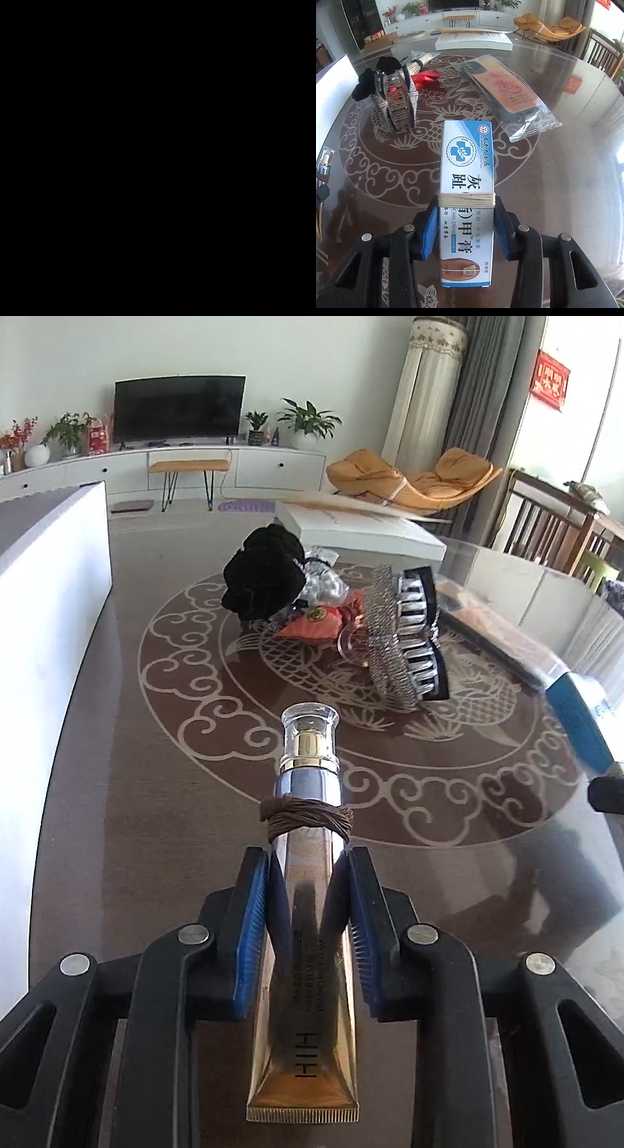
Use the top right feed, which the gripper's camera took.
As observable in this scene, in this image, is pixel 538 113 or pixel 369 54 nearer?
pixel 538 113

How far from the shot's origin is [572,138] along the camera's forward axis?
0.182 m

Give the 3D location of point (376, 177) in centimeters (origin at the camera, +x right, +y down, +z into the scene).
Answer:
(-11.9, 2.8, 15.7)

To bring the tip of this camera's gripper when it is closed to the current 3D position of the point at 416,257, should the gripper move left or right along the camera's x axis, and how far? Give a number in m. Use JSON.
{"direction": "left", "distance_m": 0.024}

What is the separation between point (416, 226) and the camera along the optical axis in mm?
76

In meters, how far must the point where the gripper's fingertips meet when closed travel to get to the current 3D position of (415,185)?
0.064

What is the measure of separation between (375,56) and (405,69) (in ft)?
1.465

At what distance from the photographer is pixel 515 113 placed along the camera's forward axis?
0.600 feet

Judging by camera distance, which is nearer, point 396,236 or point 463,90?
point 396,236

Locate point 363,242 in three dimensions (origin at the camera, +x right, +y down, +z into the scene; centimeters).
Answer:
(-6.0, 4.9, 5.4)

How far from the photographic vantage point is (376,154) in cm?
17.3

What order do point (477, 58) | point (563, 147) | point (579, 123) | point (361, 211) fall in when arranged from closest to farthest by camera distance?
point (361, 211)
point (563, 147)
point (579, 123)
point (477, 58)

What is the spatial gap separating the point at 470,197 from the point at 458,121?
2.47 inches

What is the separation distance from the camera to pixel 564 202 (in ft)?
0.459

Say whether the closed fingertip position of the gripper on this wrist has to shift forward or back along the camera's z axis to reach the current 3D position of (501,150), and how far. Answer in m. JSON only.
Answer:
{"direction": "forward", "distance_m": 0.045}

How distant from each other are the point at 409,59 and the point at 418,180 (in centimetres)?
33.8

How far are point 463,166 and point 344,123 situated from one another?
275 mm

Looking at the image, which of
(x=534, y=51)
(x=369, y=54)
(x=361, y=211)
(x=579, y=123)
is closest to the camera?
(x=361, y=211)

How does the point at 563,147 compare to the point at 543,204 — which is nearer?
the point at 543,204

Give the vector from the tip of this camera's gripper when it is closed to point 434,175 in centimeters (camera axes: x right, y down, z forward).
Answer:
(-3.6, -2.0, 3.2)

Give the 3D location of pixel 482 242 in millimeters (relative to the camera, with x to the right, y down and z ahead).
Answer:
(10, 66, 95)

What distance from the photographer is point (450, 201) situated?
0.339 ft

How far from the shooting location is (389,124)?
0.169 m

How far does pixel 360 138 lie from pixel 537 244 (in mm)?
260

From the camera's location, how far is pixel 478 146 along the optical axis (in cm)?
11.6

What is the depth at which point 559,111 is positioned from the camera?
207 millimetres
